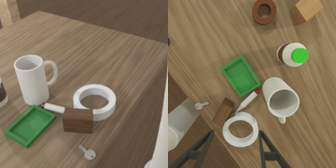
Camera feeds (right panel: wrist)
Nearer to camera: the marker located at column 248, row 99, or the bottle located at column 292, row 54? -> The bottle
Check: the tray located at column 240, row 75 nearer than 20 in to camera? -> Yes
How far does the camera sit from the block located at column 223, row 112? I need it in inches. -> About 14.3 in
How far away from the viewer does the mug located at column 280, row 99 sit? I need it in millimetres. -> About 386 mm
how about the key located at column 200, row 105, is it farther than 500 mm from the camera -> No
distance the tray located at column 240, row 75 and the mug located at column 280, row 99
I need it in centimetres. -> About 12.7 cm
